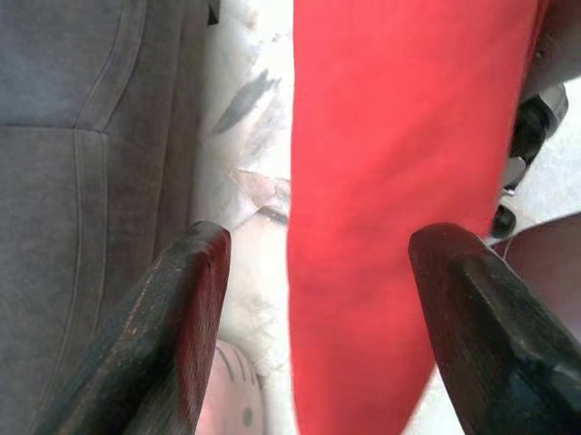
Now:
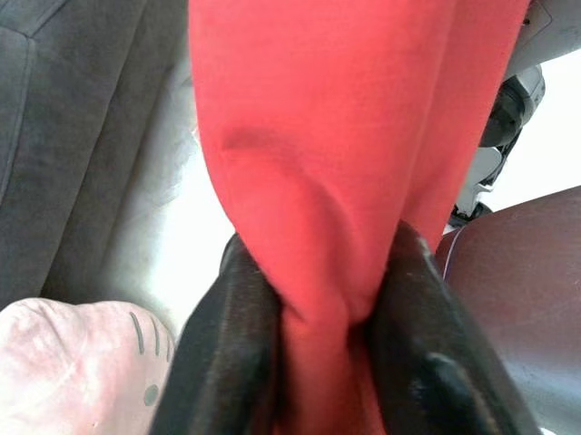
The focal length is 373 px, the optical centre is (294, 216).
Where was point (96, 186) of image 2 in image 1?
[164, 241]
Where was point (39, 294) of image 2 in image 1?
hidden
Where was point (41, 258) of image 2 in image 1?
hidden
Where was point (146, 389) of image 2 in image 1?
[242, 412]
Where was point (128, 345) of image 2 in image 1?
[221, 375]
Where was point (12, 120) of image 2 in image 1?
[101, 203]
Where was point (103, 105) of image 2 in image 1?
[159, 172]
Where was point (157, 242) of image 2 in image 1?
hidden
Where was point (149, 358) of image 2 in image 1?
[239, 384]
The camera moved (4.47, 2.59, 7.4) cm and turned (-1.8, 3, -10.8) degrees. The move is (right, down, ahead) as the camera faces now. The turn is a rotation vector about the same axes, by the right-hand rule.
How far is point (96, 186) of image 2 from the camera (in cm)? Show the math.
In image 1: (164, 241)
Lens distortion: small
Without the rotation = (164, 241) rotated by (1.8, -3, 10.8) degrees = (141, 203)
Shift in x = 141 - 96 = 45 px
Pixels from centre = 141 - 294 = -153 px
Depth = (focal length × move right - pixels from centre × move ahead) / shift = (373 × 4.47 - (-153) × 7.4) / 45 = (1667.31 - (-1132.2)) / 45 = 2799.51 / 45 = 62.2 cm
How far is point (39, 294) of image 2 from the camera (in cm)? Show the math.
In image 1: hidden, so can't triangulate
Depth by eye ≈ 51.6 cm
